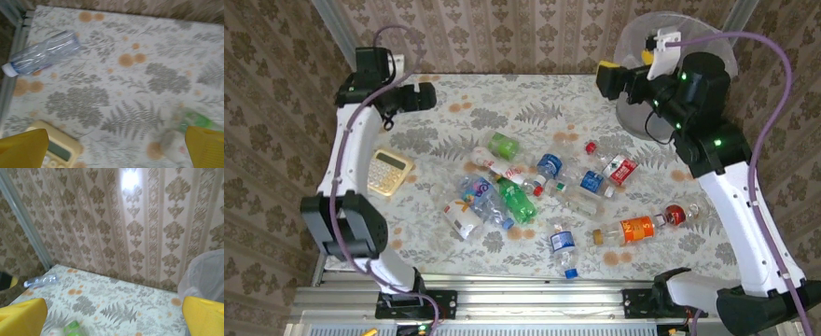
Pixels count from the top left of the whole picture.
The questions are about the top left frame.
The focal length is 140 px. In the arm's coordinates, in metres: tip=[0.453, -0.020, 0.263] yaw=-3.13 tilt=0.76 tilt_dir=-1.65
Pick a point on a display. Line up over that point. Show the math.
Display: pixel (58, 149)
Where the gripper would land: (106, 129)
Offset right in the picture: about -0.104 m
Offset up in the picture: about -0.040 m
Picture right, in the arm's axes = (cos(yaw), sin(yaw)) = (cos(-3.13), sin(-3.13)) = (-1.000, -0.012)
Picture up, in the arm's axes = (-sin(yaw), cos(yaw)) = (0.012, -1.000)
Move = offset right * picture right + offset up * picture up = -0.104 * (-1.000, -0.012) + (-0.040) * (0.012, -1.000) = (0.104, 0.041) m
New position = tip + move = (0.453, -0.020) + (0.104, 0.041) = (0.557, 0.021) m
Length of the move = sqrt(0.104^2 + 0.041^2) = 0.112 m
Lined up before the move (within 0.02 m)? 0.112 >= 0.02, so no
